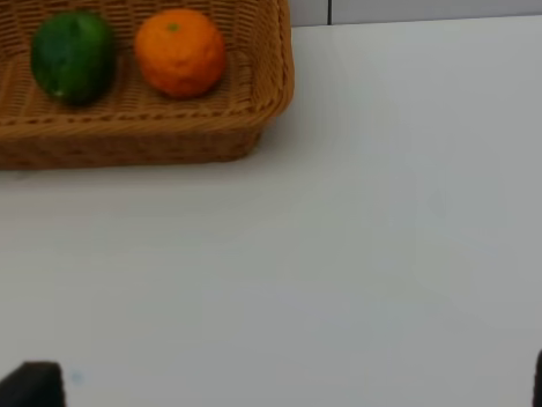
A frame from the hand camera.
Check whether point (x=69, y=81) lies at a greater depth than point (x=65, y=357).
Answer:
yes
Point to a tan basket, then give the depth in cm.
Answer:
(x=104, y=140), 51 centimetres
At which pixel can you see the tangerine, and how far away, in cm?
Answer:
(x=180, y=51), 55 centimetres
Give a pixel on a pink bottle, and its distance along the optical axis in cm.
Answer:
I'd need a view that shows the pink bottle, and this one doesn't.
